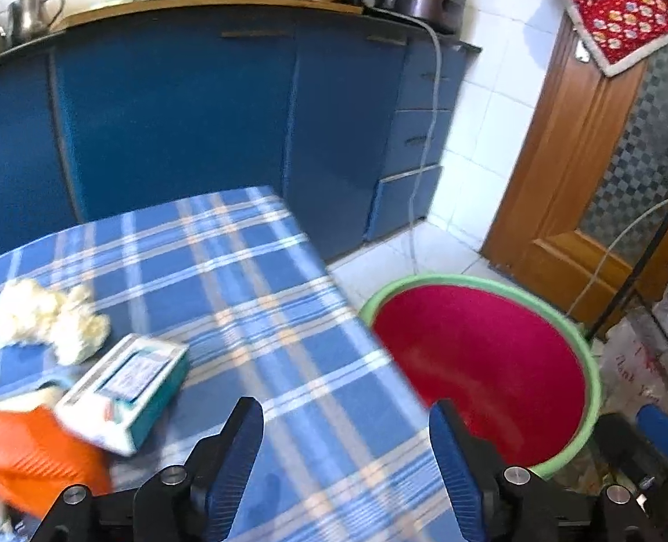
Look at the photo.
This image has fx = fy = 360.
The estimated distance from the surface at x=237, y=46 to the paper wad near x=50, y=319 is 22.3in.
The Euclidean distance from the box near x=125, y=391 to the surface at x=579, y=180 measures 49.5in.
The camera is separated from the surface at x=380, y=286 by 46.2in.
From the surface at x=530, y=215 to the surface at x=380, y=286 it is 23.4in.
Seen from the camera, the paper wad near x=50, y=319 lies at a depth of 7.8in.
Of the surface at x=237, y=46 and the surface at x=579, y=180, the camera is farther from the surface at x=579, y=180.
